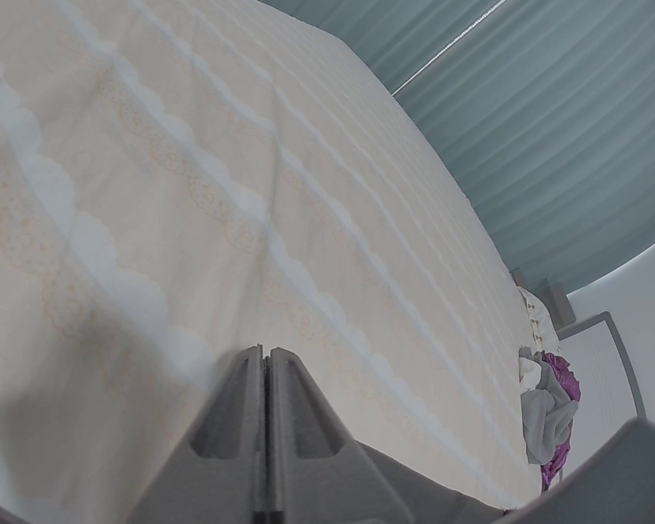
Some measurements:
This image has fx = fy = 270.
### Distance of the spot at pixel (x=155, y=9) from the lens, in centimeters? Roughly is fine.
15

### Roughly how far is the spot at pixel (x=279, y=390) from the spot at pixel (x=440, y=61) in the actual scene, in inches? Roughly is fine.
62

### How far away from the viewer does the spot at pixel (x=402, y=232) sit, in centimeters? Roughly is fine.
31

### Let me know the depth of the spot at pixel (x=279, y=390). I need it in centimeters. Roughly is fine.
8

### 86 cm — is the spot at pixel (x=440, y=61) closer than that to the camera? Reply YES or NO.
NO

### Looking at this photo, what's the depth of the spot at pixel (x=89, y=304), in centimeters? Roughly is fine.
7

